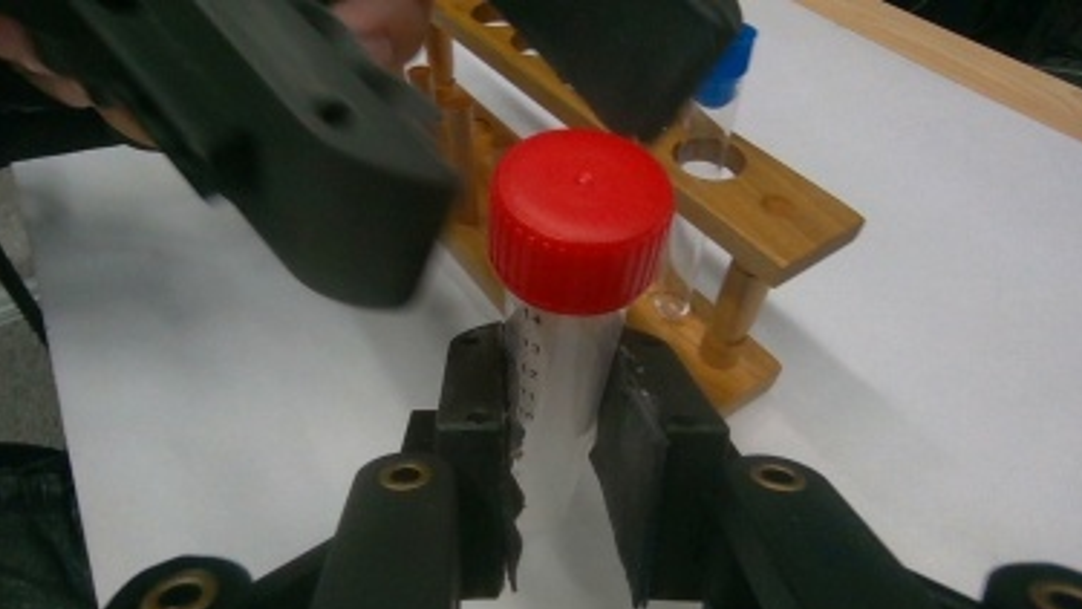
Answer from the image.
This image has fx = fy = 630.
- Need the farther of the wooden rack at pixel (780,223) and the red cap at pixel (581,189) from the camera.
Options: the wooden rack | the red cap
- the wooden rack
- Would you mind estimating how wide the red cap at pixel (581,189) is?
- 1.7 cm
